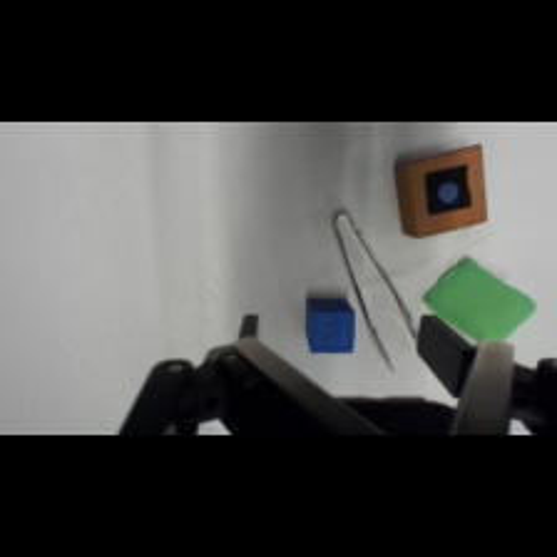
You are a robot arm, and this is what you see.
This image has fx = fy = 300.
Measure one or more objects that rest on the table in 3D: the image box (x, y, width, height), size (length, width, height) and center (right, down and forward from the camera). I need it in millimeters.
- brown wooden box: [395, 147, 92, 92], [92, 89, 41], [197, -104, 374] mm
- blue cube: [306, 298, 50, 55], [61, 58, 49], [67, 60, 406] mm
- green cloth: [425, 259, 112, 82], [102, 85, 46], [265, 33, 403] mm

